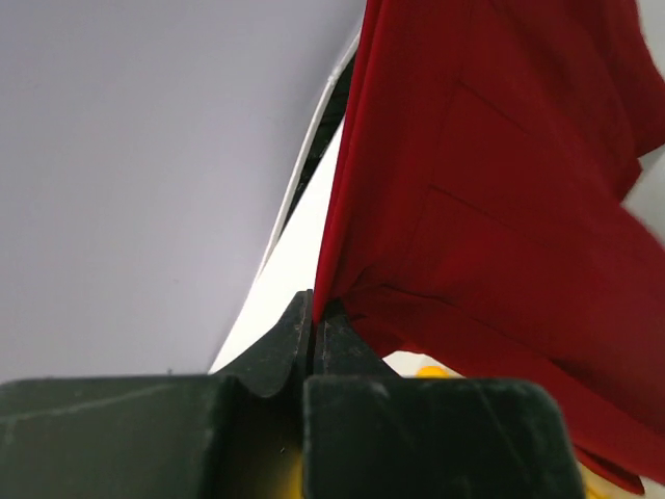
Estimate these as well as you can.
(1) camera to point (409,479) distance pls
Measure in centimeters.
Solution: 2.9 centimeters.
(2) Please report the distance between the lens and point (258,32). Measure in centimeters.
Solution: 55.0 centimeters.
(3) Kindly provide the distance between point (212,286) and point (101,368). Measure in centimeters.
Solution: 20.8 centimeters.
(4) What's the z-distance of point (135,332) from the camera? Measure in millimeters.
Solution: 635 millimeters.
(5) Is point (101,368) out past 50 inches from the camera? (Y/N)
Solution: N.
